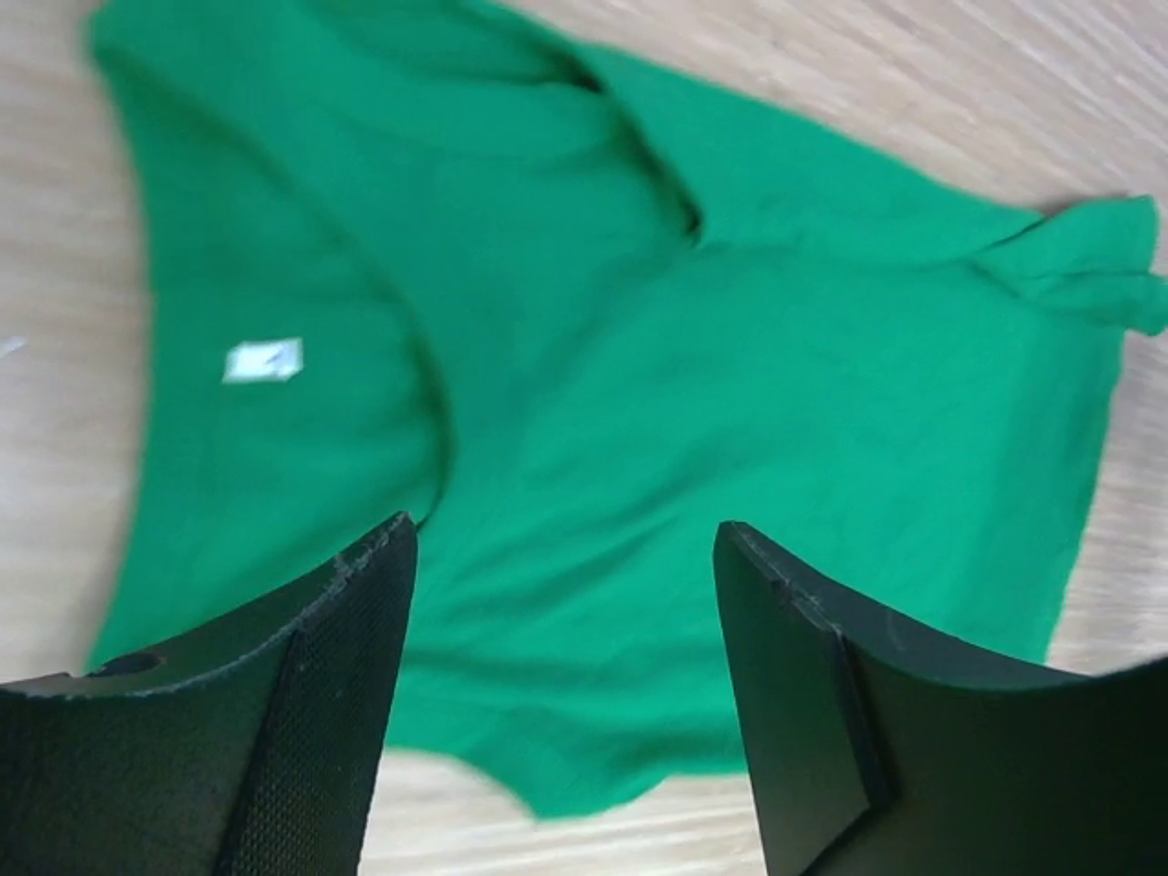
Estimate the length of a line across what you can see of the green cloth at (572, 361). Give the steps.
Physical size ~ 26.6 cm
Opposite edges: (454, 755), (661, 68)
Size in pixels = sqrt((661 - 454)**2 + (755 - 68)**2) = 718 px
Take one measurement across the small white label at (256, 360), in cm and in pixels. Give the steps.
Physical size ~ 2.2 cm
Opposite edges: (226, 362), (302, 358)
Size in pixels = sqrt((302 - 226)**2 + (362 - 358)**2) = 76 px
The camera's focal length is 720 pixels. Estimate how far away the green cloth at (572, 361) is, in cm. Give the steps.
Distance = focal length * physical size / size in pixels = 720 * 26.6 / 718 = 26.7 cm
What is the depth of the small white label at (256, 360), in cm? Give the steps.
Distance = focal length * physical size / size in pixels = 720 * 2.2 / 76 = 20.8 cm
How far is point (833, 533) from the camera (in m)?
0.34
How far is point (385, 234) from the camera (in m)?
0.23
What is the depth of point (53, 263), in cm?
19.1
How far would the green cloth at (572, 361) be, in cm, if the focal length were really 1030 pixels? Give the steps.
Distance = focal length * physical size / size in pixels = 1030 * 26.6 / 718 = 38.2 cm
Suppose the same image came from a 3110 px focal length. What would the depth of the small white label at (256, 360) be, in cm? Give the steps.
Distance = focal length * physical size / size in pixels = 3110 * 2.2 / 76 = 90.0 cm
